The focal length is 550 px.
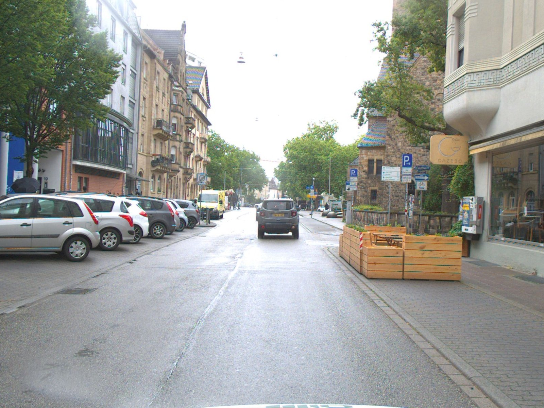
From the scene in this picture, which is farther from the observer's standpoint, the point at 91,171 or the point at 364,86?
the point at 91,171

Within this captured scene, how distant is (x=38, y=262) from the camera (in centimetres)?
1269

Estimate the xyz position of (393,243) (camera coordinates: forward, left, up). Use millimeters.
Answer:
(13741, -3041, -955)

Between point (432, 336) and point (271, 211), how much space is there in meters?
16.6

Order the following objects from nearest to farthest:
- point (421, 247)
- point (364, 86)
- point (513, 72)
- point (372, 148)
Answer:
point (421, 247)
point (513, 72)
point (364, 86)
point (372, 148)

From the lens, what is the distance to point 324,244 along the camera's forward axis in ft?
68.5

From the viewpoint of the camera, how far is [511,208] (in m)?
15.1

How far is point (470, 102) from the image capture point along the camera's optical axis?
51.0ft

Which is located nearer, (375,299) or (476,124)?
(375,299)

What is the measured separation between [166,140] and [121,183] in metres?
16.3

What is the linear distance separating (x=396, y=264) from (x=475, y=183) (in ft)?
21.6

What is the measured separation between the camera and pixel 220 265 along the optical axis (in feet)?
44.9

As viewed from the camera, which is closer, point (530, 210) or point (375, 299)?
point (375, 299)

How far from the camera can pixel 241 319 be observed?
7.37m

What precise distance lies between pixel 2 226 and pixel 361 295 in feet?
26.3

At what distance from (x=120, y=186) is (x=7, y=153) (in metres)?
20.4

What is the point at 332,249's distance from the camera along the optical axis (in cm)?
1845

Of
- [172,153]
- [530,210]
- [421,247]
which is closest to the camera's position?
[421,247]

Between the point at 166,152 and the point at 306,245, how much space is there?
51477 mm

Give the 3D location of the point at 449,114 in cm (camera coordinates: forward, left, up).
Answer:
(1711, -557, 268)

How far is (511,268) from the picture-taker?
1351 centimetres

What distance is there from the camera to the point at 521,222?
14.5 m

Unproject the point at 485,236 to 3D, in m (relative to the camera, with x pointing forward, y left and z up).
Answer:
(15.58, -6.10, -0.87)
